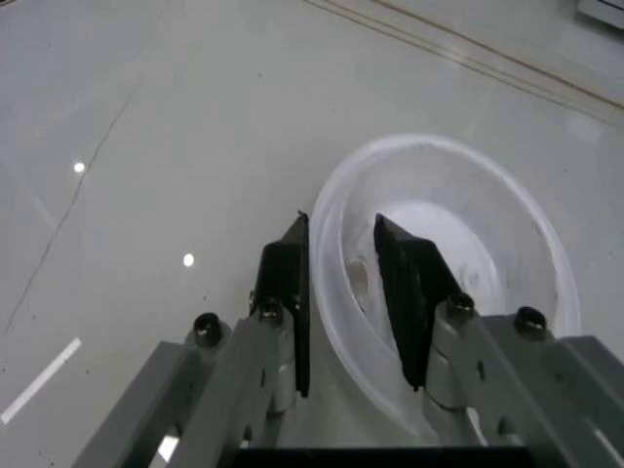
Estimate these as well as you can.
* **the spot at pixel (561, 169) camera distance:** 17.2 cm
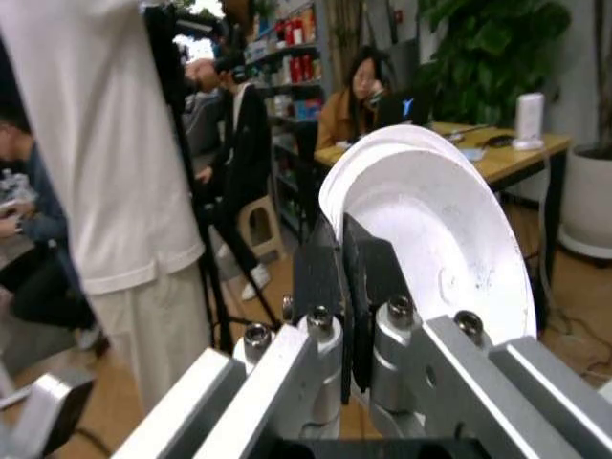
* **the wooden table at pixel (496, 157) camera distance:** 128.4 cm
